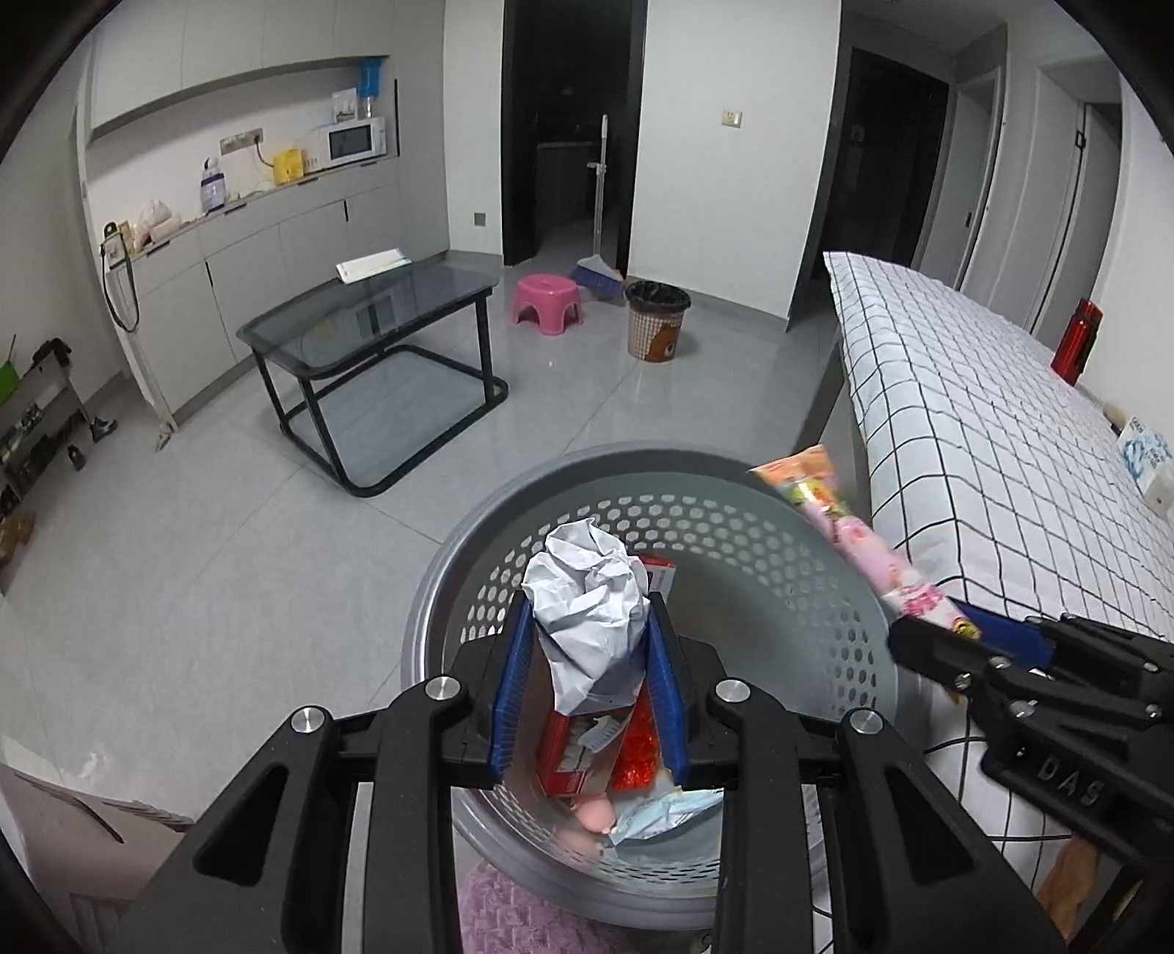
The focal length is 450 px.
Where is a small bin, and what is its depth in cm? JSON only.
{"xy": [657, 318], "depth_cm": 161.8}
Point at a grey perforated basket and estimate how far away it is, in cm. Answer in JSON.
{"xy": [821, 579], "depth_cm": 26.3}
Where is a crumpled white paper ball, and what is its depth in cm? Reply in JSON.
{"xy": [588, 610], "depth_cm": 11.1}
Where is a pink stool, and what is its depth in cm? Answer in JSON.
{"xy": [547, 296], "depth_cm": 179.0}
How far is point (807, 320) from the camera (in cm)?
226.4
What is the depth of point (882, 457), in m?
0.31
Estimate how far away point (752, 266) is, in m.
2.00
